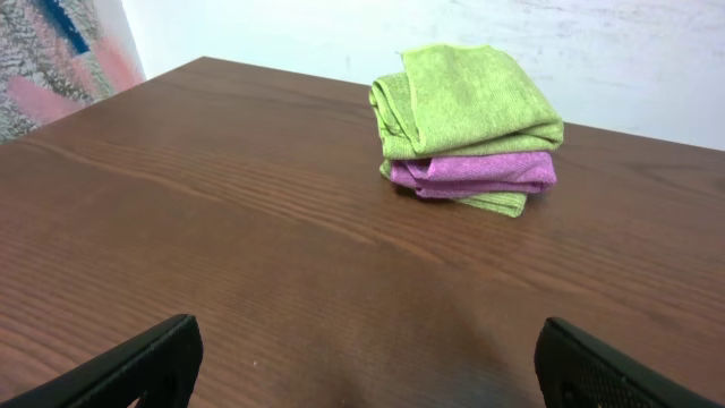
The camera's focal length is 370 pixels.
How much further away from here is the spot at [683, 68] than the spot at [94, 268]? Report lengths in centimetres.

19.7 cm.

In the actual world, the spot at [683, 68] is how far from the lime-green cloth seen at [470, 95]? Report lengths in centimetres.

38.6 cm.

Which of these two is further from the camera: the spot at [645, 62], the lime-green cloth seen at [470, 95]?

The spot at [645, 62].

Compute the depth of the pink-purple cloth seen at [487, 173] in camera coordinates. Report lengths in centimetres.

32.6 cm.

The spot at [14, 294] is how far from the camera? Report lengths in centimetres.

27.4 cm.

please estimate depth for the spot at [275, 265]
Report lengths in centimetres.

30.8 cm.

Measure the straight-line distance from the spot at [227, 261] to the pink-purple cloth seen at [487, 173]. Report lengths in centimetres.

23.8 cm.

